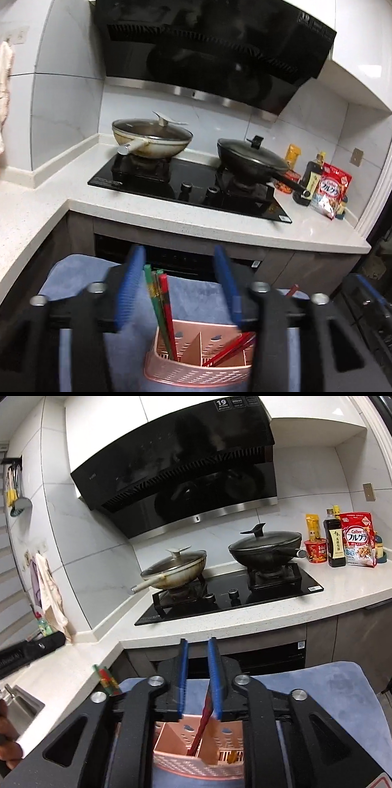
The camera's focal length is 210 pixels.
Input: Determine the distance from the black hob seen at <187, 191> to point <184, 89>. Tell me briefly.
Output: About 20.4 inches.
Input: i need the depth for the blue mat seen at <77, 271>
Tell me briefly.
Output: 15.1 inches from the camera.
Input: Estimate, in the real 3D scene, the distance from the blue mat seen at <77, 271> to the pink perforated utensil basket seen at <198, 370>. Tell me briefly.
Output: 13.4 inches
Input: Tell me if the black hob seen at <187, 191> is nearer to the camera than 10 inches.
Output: No.
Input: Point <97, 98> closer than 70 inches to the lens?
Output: Yes.
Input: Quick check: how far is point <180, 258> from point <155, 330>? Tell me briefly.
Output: They're about 13.3 inches apart.
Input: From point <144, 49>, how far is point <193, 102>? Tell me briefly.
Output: 14.8 inches or so.
